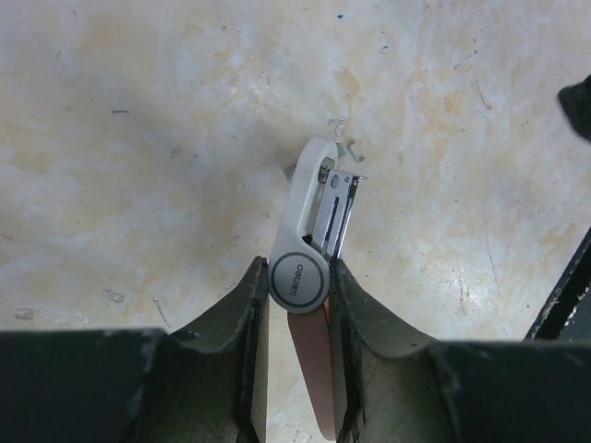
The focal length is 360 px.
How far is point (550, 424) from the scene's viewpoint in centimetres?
2.9

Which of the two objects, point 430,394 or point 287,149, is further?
point 287,149

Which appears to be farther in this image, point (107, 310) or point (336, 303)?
point (107, 310)

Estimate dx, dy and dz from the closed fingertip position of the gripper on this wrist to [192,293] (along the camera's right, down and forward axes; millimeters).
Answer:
(-60, 20, 49)

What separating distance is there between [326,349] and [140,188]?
11.9cm

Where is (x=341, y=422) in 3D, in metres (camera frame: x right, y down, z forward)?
(0.011, 0.053, 0.094)

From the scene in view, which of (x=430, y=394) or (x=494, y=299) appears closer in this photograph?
(x=430, y=394)

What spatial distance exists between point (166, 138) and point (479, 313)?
0.270m

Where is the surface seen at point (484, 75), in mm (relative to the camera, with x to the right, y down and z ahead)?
(132, -106, 257)

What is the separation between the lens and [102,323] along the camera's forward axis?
182 millimetres

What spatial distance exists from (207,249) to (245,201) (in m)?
0.034

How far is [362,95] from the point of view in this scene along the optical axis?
0.220m

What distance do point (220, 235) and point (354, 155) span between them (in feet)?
0.312

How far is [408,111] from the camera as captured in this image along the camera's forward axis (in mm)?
236

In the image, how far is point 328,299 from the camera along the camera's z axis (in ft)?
0.438

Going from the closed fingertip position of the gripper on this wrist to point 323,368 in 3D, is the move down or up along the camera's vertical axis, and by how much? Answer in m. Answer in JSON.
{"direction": "down", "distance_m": 0.036}

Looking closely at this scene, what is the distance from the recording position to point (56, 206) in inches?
6.54

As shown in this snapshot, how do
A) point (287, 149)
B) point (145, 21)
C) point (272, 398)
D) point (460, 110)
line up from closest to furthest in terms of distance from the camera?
point (145, 21) < point (287, 149) < point (272, 398) < point (460, 110)

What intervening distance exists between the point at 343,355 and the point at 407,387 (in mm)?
44

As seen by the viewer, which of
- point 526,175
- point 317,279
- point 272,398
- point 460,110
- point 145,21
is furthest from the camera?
point 526,175

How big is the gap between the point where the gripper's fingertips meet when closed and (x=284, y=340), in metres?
0.095

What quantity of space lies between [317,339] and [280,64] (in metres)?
0.146

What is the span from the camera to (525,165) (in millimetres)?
290

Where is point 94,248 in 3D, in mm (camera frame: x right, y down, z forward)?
(-101, 13, 175)

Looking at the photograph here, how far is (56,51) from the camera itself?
0.157 m

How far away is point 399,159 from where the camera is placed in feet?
0.783

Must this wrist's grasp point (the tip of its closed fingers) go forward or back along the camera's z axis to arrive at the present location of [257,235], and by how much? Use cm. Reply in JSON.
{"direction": "forward", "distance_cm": 5.8}
